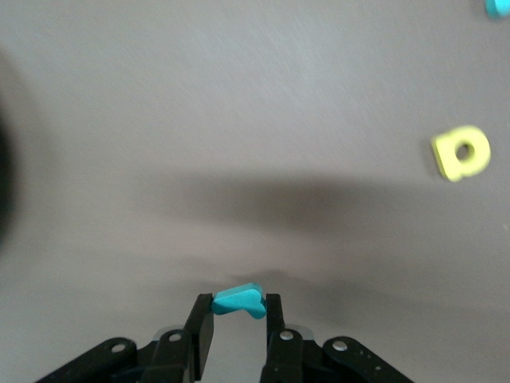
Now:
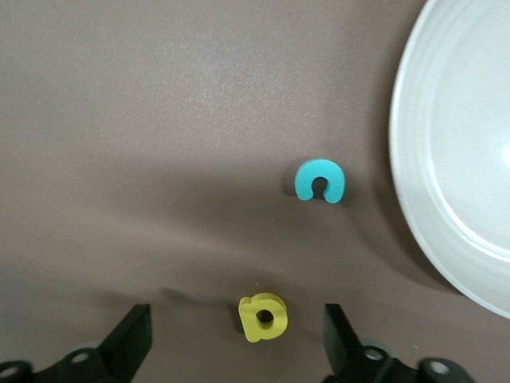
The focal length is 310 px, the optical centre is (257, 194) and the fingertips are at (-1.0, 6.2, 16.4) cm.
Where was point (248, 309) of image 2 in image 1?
[446, 144]
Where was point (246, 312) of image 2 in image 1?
[445, 147]
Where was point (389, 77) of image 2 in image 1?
out of view
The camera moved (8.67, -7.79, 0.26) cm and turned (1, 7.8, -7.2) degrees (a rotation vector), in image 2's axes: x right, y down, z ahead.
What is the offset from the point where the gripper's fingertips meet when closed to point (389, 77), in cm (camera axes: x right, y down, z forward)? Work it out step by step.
Match in image 1: out of view, so can't triangulate
Depth ≈ 15.3 cm
Right of the camera = (x - centre x) × depth / focal length = (389 - 257) × 15.3 / 310 = 6.5 cm
Down from the camera = (y - centre y) × depth / focal length = (77 - 194) × 15.3 / 310 = -5.8 cm
Offset = (right, down, depth) - fingertips = (6.5, -5.8, 15.3) - (-1.0, 6.2, 16.4) = (7.5, -12.0, -1.1) cm
Between the fingers? no
